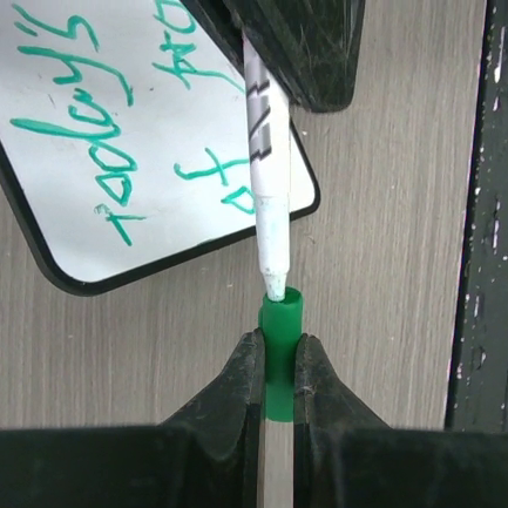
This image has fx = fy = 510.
Please identify which of the slim white marker at (x=266, y=100) and the small green marker cap at (x=280, y=313) is nearest the camera.
The slim white marker.

Give me the range from the camera to the whiteboard at (x=101, y=87). Answer in centimetres.
24.5 cm.

Quick question, how long is the slim white marker at (x=266, y=100) (centimetres)?
5.7 cm.

